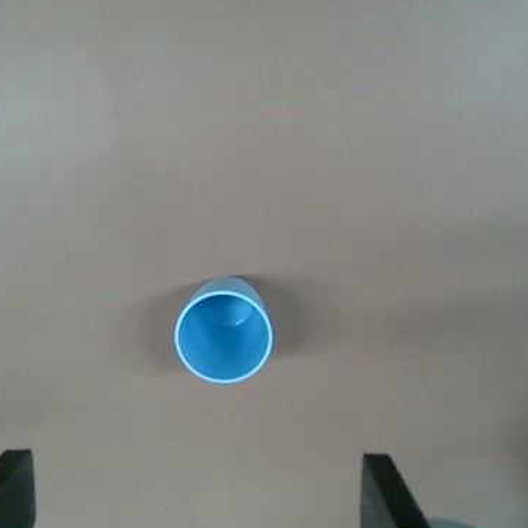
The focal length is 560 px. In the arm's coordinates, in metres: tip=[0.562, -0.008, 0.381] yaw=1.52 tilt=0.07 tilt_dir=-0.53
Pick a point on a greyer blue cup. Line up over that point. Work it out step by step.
Greyer blue cup: at (225, 334)
Spot straight below the gripper: (237, 255)
Offset right in the picture ≈ -0.012 m
Offset up in the picture ≈ -0.071 m
Picture right, in the arm's axes = (cos(yaw), sin(yaw)) = (cos(1.52), sin(1.52)) = (0.051, 0.999)
Picture up, in the arm's axes = (-sin(yaw), cos(yaw)) = (-0.999, 0.051)
Move = offset right · picture right + offset up · picture up = -0.012 · (0.051, 0.999) + (-0.071) · (-0.999, 0.051) = (0.070, -0.016) m
New position = tip + move = (0.562, -0.008) + (0.070, -0.016) = (0.632, -0.024) m
Length of the move = √(0.070² + (-0.016)²) = 0.072 m
Lined up to begin with (within 0.02 m)? 0.072 ≥ 0.02, so no
